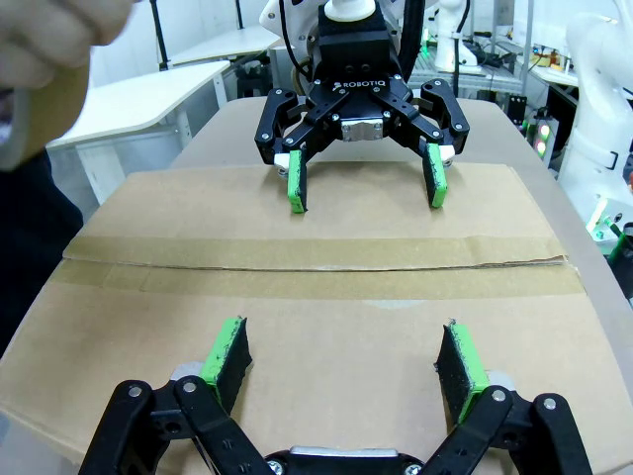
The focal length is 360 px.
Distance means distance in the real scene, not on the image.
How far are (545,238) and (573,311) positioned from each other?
58mm

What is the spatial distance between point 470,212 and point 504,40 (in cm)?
220.1

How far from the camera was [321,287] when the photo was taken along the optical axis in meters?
0.191

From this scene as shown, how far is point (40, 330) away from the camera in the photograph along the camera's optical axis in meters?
0.167

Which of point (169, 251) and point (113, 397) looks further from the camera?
point (169, 251)

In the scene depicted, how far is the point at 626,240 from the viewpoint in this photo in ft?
1.405

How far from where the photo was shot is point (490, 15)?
187.3cm

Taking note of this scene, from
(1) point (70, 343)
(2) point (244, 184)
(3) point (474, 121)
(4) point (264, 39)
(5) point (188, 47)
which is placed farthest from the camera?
(5) point (188, 47)

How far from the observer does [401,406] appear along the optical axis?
0.137 metres

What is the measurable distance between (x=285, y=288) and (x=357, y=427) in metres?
0.086

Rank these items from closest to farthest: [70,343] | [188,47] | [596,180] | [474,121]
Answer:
[70,343] → [596,180] → [474,121] → [188,47]

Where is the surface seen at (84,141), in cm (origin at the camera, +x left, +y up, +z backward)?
(61.5, 27.0, -78.7)

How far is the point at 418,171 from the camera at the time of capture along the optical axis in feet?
0.885

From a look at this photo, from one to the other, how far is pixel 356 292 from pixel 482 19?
2559 mm

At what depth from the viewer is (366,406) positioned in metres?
0.139

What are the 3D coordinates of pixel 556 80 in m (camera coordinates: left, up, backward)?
(-1.039, 0.702, -1.195)

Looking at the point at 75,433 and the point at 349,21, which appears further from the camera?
the point at 349,21

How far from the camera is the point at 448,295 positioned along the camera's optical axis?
0.178 metres

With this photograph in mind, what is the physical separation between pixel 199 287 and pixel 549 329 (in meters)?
0.191

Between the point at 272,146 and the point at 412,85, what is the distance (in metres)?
1.347

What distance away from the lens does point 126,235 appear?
238mm

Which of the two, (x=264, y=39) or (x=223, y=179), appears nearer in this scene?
(x=223, y=179)

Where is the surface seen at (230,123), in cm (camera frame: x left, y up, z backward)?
(16.4, 22.9, -65.0)
